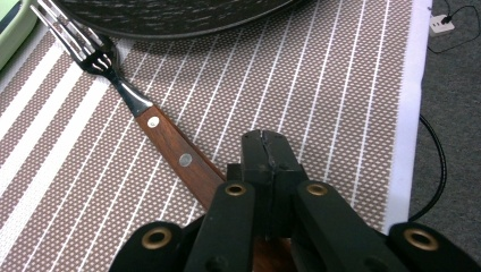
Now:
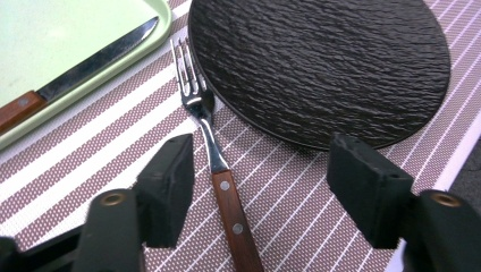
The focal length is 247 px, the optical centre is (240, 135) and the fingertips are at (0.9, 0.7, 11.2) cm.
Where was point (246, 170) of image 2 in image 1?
[180, 100]
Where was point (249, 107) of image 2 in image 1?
[143, 26]
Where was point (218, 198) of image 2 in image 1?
[152, 139]
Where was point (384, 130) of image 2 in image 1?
out of view
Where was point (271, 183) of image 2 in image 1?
[214, 99]
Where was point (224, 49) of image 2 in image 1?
out of view
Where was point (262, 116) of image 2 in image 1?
[162, 27]
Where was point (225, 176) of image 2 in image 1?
[150, 113]
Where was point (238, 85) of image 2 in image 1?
[126, 13]
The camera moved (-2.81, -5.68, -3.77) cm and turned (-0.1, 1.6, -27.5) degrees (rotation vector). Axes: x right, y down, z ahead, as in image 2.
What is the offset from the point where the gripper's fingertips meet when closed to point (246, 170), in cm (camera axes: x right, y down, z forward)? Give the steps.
In image 1: (180, 100)
Lens distortion: small
Without the rotation = (180, 100) rotated by (0.1, -1.6, 27.5) degrees = (196, 74)
Disparity in y = 74 - 170 = -96 px
Pixels from centre = 74 - 135 = -61 px
Depth = (focal length * move down - pixels from centre * move ahead) / disparity = (247 * (-5.68) - (-61) * (-3.77)) / (-96) = (-1402.96 - 229.97) / (-96) = -1632.93 / (-96) = 17.0 cm
Right of the camera = (x - centre x) * depth / focal length = (246 - 240) * 17.0 / 247 = 0.4 cm
Down from the camera = (y - centre y) * depth / focal length = (170 - 135) * 17.0 / 247 = 2.4 cm
Offset = (right, down, depth) - fingertips = (0.4, 2.4, 17.0) - (0.9, 0.7, 11.2) = (-0.5, 1.7, 5.8) cm
Is that point where the fingertips would close? no
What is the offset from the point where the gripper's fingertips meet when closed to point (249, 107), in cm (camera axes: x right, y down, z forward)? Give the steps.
In image 1: (143, 26)
Lens distortion: small
Without the rotation = (143, 26) rotated by (0.1, -1.6, 27.5) degrees = (197, -10)
Disparity in y = -10 - 107 = -117 px
Pixels from centre = -10 - 135 = -145 px
Depth = (focal length * move down - pixels from centre * move ahead) / disparity = (247 * (-5.68) - (-145) * (-3.77)) / (-117) = (-1402.96 - 546.65) / (-117) = -1949.61 / (-117) = 16.7 cm
Right of the camera = (x - centre x) * depth / focal length = (249 - 240) * 16.7 / 247 = 0.6 cm
Down from the camera = (y - centre y) * depth / focal length = (107 - 135) * 16.7 / 247 = -1.9 cm
Offset = (right, down, depth) - fingertips = (0.6, -1.9, 16.7) - (0.9, 0.7, 11.2) = (-0.3, -2.6, 5.5) cm
Is that point where the fingertips would close? no
